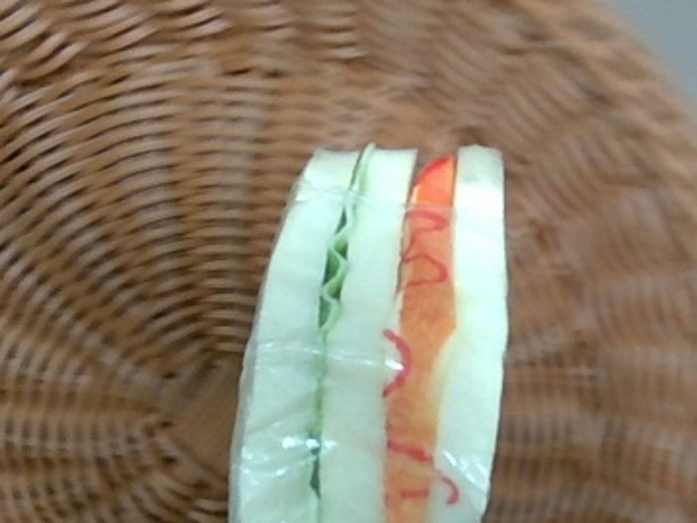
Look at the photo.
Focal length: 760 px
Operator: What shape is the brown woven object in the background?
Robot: Round, with a curved edge
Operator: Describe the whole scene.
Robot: A layered sandwich, real or a toy, is wrapped in clear plastic and seen edge-on, with pale bread and green and orange-red fillings. Behind it is a brown woven basket, with a bit of grey surface showing in the top right corner.
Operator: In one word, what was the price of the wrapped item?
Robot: Unknown
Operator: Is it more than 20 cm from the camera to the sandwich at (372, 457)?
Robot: no
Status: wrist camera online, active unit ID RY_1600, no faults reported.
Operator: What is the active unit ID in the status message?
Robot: RY_1600
